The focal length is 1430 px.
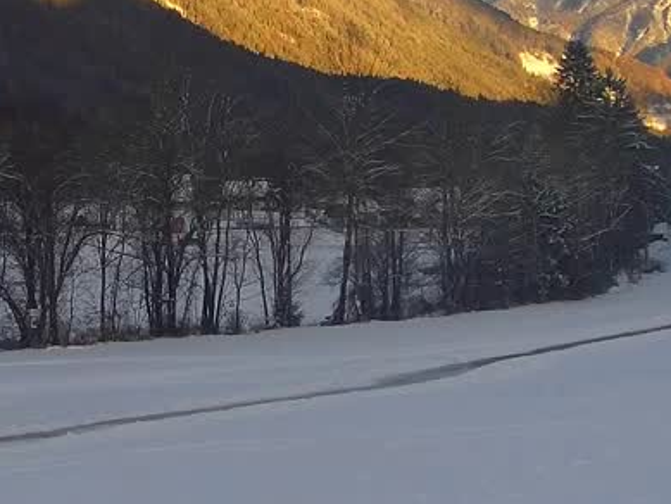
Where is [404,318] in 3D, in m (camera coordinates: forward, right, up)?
(76.21, 3.59, -3.48)

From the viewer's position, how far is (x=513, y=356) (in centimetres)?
5396

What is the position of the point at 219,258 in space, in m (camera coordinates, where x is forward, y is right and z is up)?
(70.84, -5.78, -0.28)

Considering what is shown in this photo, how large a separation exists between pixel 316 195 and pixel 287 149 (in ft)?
14.5

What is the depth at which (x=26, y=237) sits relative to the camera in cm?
6696

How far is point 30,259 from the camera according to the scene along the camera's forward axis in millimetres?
66817

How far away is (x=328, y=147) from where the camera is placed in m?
78.9

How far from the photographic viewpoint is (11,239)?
2623 inches

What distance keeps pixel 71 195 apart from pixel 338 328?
14.6m

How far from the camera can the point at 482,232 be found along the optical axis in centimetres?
8036

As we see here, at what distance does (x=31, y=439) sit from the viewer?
1420 inches

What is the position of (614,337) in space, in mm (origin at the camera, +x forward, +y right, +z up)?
(60386, 11573, -3520)

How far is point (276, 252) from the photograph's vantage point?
74.7 meters

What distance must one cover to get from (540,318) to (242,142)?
18.3 metres

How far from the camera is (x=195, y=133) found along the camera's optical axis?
7274cm

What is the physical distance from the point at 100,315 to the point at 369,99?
64.6ft
